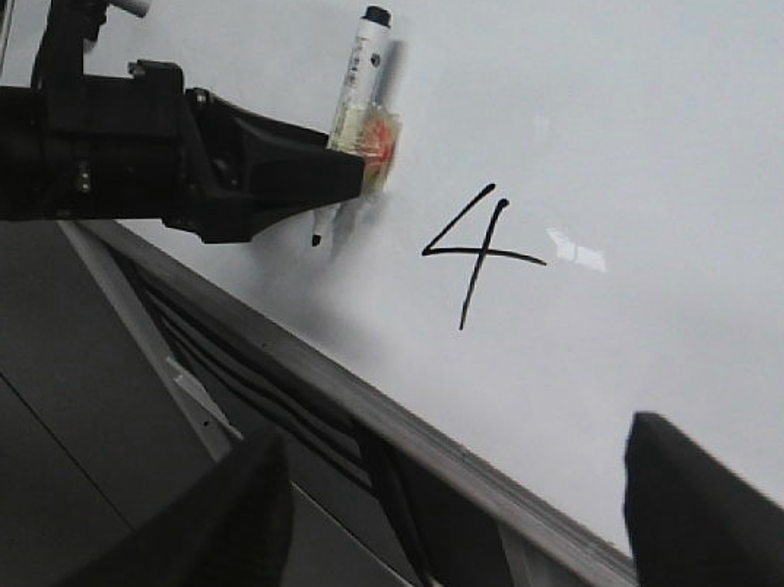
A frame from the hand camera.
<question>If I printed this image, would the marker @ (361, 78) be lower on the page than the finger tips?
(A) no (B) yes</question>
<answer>A</answer>
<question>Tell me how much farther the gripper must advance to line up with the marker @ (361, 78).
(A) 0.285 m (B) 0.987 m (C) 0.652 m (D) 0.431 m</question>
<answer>A</answer>
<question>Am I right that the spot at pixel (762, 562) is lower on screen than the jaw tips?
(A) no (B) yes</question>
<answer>B</answer>
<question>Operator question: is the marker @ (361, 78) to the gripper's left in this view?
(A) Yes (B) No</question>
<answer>A</answer>
